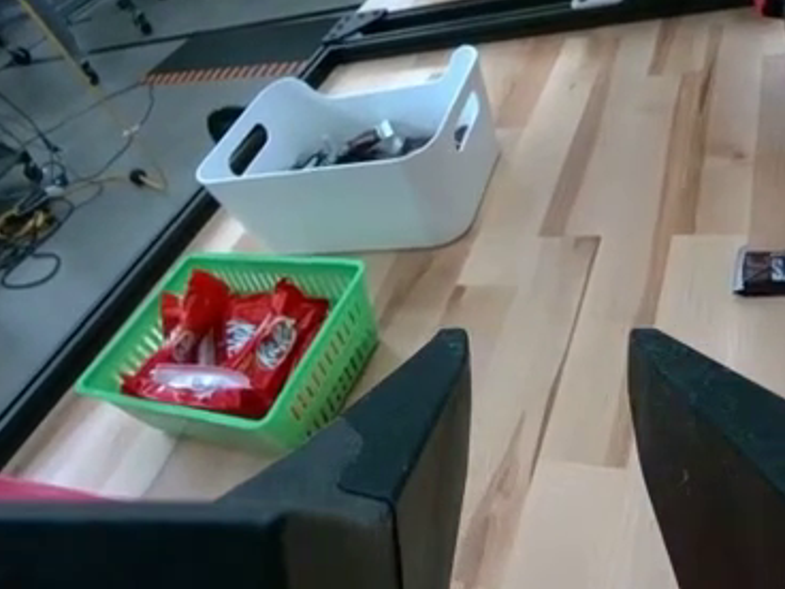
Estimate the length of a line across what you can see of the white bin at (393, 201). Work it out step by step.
Physical span ≈ 20.4 cm
Opposite edges: (208, 189), (493, 138)
Span in pixels = sqrt((493 - 208)^2 + (189 - 138)^2) = 290 px
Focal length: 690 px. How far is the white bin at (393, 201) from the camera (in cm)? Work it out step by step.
Distance = focal length * physical span / span in pixels = 690 * 20.4 / 290 = 48.5 cm
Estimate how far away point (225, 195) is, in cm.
48.3
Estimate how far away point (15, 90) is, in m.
4.08
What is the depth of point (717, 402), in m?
0.08
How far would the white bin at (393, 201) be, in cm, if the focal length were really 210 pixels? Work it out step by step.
Distance = focal length * physical span / span in pixels = 210 * 20.4 / 290 = 14.8 cm
